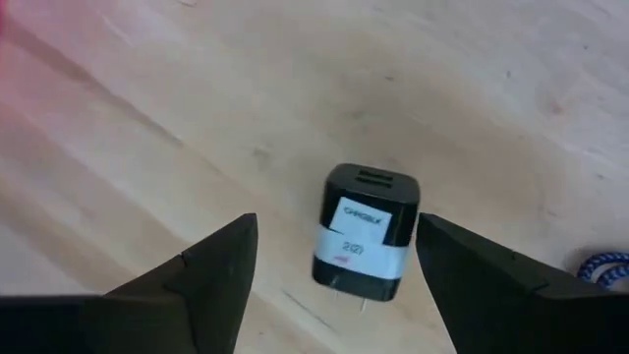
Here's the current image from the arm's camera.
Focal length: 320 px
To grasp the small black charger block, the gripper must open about 1 inch.
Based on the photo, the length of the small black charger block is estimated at 2 inches.
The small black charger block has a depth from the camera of 4 inches.
